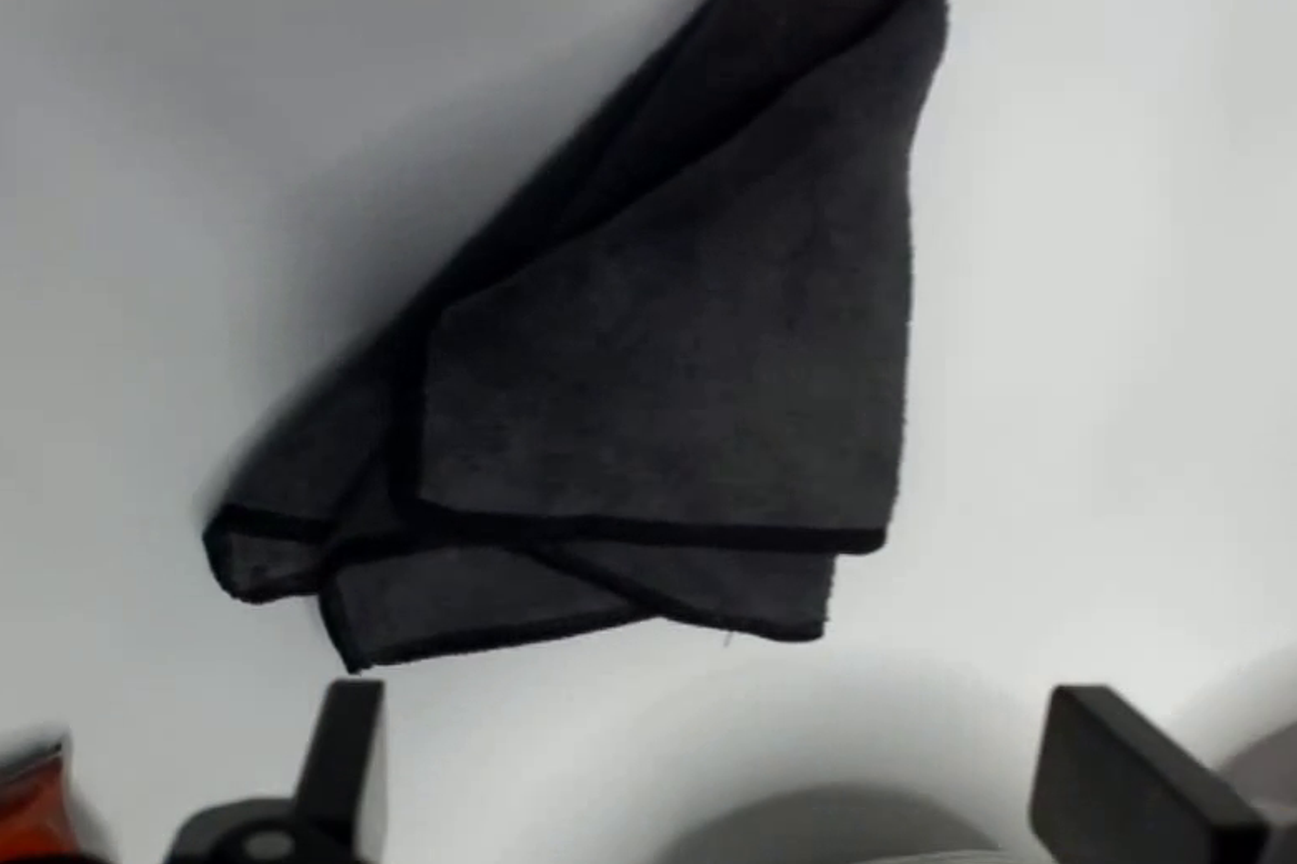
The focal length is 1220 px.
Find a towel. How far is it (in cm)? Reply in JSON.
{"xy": [684, 367], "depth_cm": 25.8}
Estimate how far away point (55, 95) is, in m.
0.288
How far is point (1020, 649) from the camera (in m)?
0.323
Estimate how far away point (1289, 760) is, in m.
0.331
